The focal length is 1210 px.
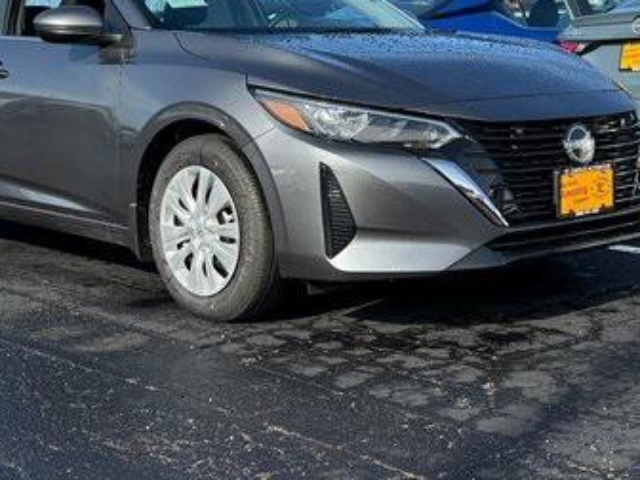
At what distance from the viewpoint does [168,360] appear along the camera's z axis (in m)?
3.96

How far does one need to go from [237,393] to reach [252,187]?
2.88ft

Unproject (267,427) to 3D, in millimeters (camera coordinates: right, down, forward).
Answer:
(-144, 511, 3316)

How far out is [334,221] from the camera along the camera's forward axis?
4024 millimetres

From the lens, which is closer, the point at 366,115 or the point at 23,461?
the point at 23,461

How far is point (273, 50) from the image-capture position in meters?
4.37

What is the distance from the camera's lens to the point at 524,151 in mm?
4152

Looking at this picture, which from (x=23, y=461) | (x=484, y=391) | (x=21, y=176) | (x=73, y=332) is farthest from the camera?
(x=21, y=176)

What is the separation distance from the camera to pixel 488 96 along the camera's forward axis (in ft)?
13.8

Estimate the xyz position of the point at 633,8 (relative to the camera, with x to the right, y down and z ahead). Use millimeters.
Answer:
(1788, -1322, 6902)

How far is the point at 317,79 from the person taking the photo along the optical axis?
4.16 metres

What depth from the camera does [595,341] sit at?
13.7 feet

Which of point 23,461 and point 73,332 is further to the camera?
point 73,332

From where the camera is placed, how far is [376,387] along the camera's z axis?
3669 mm

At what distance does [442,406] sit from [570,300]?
4.82 feet

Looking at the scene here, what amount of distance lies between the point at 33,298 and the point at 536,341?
2070 mm

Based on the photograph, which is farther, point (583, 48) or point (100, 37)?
point (583, 48)

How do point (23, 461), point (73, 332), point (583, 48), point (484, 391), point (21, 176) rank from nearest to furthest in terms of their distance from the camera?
point (23, 461)
point (484, 391)
point (73, 332)
point (21, 176)
point (583, 48)

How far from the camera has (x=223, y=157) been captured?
4.30 m

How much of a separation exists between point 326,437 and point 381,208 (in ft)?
3.26

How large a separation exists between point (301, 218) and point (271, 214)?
0.47 ft

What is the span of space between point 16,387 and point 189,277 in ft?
3.18

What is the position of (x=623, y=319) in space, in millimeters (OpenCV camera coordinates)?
(1116, 289, 4491)
